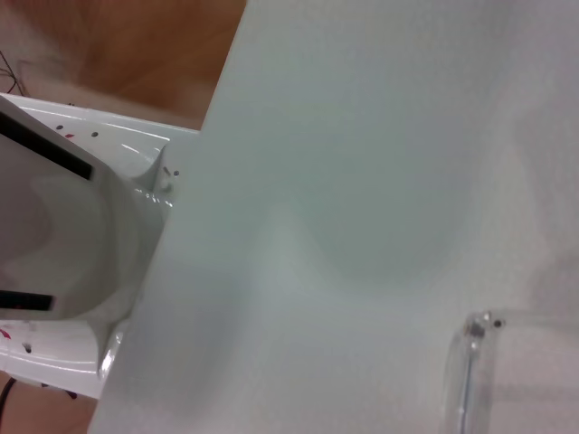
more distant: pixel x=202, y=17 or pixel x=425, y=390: Pixel x=202, y=17.
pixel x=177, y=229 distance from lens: 23.0 centimetres.
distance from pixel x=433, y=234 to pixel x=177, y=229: 10.5 centimetres.
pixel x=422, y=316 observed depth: 21.4 centimetres.
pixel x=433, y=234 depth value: 21.9 centimetres.
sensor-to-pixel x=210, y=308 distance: 22.3 centimetres.
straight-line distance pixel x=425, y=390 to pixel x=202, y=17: 99.5 centimetres.
